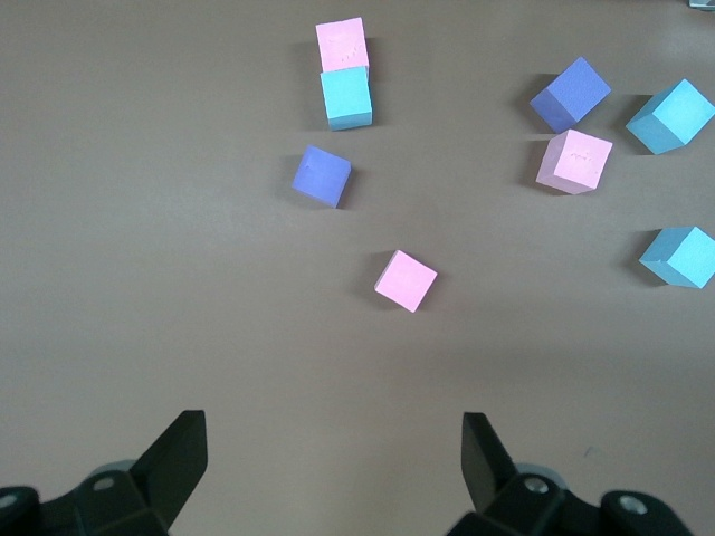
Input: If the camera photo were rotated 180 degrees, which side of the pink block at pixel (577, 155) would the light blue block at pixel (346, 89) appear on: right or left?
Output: right
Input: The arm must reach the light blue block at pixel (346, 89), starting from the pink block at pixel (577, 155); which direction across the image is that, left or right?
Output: left
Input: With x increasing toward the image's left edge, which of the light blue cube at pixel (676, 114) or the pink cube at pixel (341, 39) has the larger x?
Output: the pink cube
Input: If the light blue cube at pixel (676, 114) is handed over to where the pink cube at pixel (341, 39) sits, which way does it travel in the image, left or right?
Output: left
